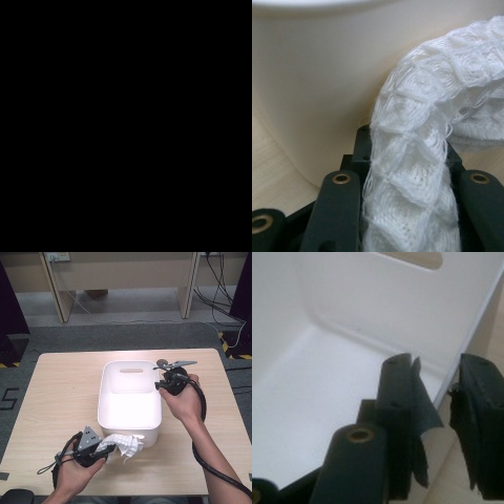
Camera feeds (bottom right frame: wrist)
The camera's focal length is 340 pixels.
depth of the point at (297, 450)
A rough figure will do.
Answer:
0.25 meters
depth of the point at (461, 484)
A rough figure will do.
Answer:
0.23 meters
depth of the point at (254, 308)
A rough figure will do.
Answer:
0.25 meters
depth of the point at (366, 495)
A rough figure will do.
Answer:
0.06 meters
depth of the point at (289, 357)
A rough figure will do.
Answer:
0.29 meters
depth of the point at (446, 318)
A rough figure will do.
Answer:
0.24 meters
